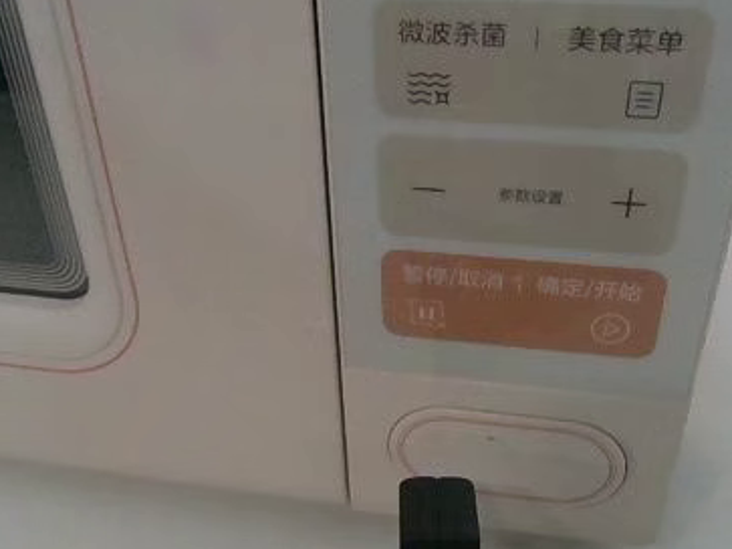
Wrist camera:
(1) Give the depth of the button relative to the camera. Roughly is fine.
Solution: ~8 inches
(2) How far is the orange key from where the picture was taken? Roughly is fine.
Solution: ~7 inches
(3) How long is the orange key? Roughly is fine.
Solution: ~2 inches
